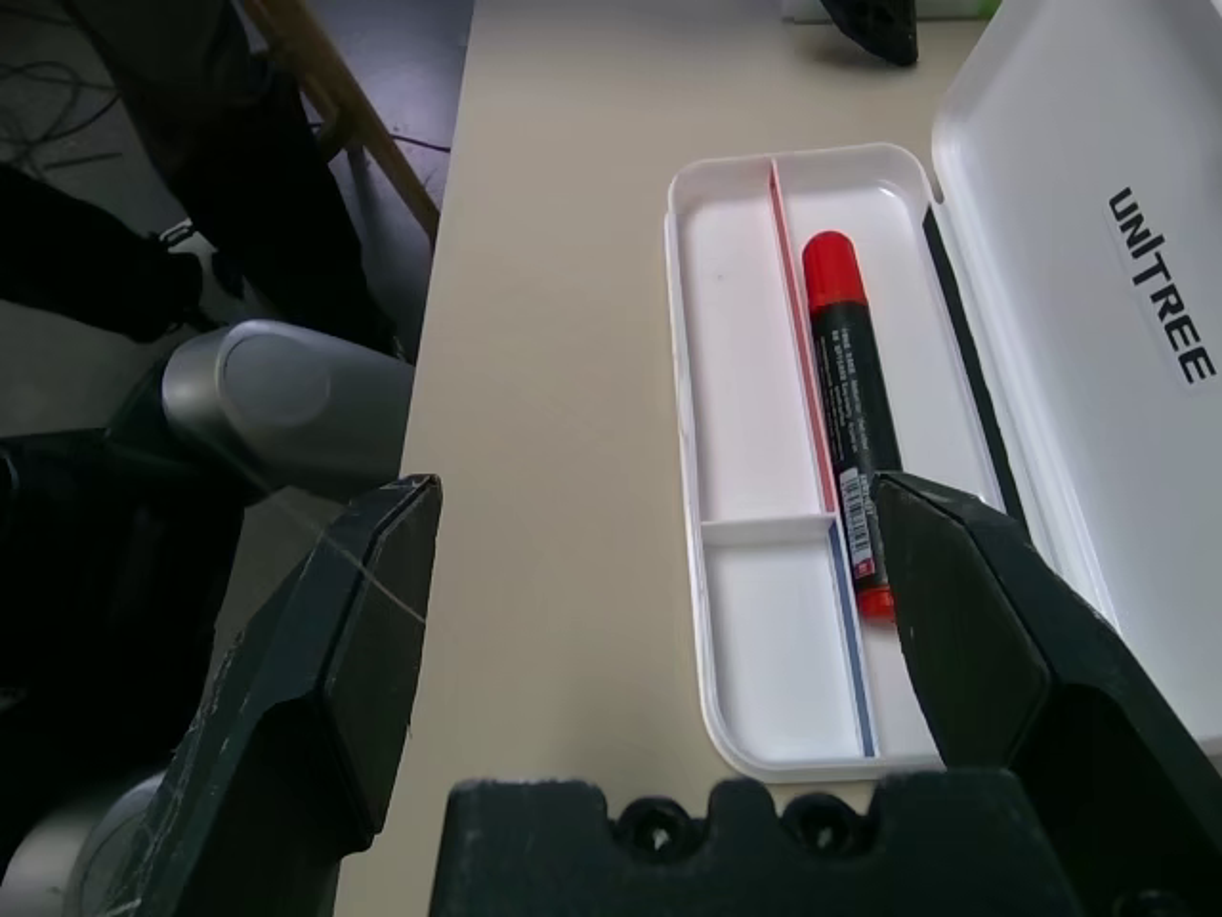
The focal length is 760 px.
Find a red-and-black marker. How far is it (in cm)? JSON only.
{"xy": [860, 425], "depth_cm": 20.3}
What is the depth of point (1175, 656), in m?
0.153
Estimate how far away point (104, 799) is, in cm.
30.1
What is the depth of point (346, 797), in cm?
8.3
